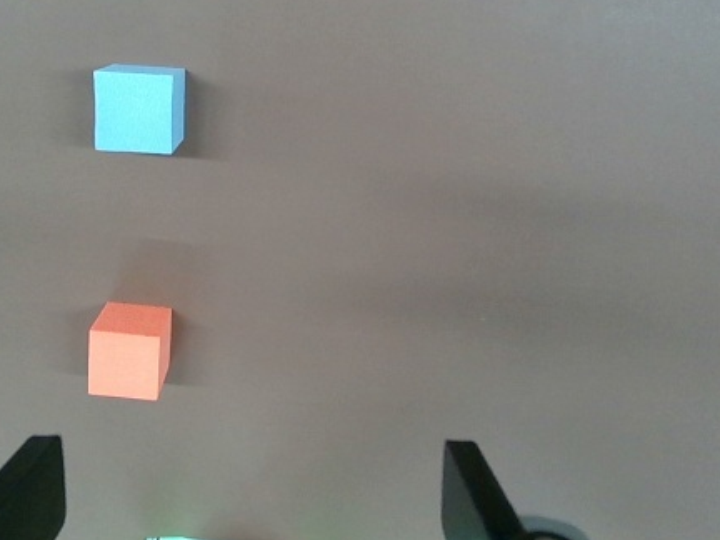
how far till the fingertips are even with the blue block @ <137, 99>
I need it in mm. Format: JSON
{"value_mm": 329}
For the gripper to line up with the blue block @ <137, 99>, what vertical move in the gripper's own frame is needed, in mm? Format: JSON Positive means up.
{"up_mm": 111}
What's the along-axis gap between the gripper tips and the orange block @ <129, 340>, in mm? Format: JSON
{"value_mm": 374}
lateral delta fingertips to the orange block @ <129, 340>
I need it in mm. Format: JSON Count right as positive.
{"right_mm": -132}
The gripper must shift which way to line up with the blue block @ <137, 99>, left or right? Format: JSON
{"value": "left"}
